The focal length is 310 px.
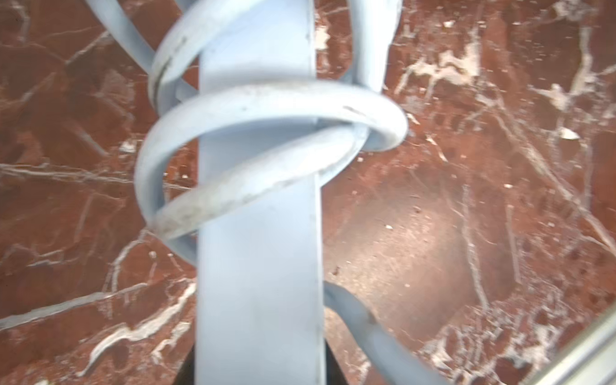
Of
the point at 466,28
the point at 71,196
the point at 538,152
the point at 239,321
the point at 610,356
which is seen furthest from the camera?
the point at 610,356

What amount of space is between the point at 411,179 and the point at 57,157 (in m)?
0.28

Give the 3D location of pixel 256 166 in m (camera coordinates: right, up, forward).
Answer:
(-0.011, 0.005, 0.061)

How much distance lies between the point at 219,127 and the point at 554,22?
378mm

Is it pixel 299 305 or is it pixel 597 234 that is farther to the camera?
pixel 597 234

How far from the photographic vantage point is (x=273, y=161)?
6.2 centimetres

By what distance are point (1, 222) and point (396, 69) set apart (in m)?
0.33

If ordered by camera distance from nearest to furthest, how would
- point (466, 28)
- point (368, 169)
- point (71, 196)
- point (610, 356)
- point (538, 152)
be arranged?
point (71, 196) < point (368, 169) < point (466, 28) < point (538, 152) < point (610, 356)

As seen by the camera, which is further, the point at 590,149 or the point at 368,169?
the point at 590,149

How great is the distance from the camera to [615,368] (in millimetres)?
338

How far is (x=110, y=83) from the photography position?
20.9 centimetres

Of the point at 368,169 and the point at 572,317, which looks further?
the point at 572,317

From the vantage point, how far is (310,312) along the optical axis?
0.06m

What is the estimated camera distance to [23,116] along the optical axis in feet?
0.63

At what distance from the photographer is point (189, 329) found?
22.9 centimetres

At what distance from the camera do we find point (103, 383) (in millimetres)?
213

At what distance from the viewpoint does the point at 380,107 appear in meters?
0.07

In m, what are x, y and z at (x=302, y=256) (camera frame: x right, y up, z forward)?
(-0.002, -0.012, 0.065)

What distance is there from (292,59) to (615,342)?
423mm

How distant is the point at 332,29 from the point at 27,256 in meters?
0.29

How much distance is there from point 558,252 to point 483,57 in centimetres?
18.0

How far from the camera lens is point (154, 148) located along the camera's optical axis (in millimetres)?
65

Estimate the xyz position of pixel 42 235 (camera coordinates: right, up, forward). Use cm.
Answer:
(-19.5, -3.0, 19.8)
